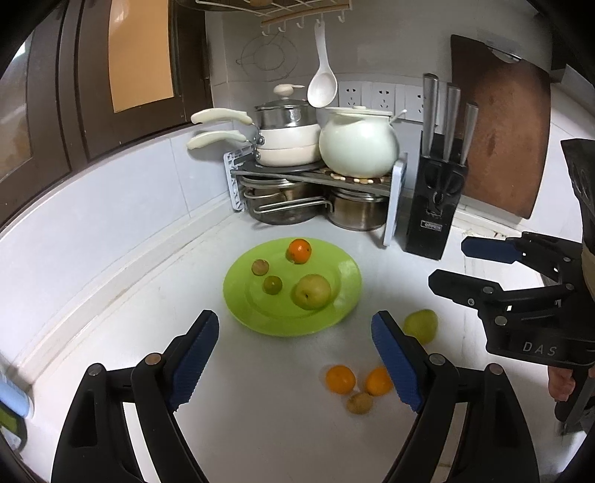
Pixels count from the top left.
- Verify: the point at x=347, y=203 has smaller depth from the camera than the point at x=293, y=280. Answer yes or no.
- No.
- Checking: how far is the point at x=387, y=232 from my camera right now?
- 39.4cm.
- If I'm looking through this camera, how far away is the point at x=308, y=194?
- 49.5cm.
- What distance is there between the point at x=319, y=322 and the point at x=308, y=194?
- 30.0cm.
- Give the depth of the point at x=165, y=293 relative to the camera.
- 37.0cm.
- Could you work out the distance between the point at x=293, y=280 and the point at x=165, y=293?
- 23.9cm.
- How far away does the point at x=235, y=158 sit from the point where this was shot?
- 51.8cm.
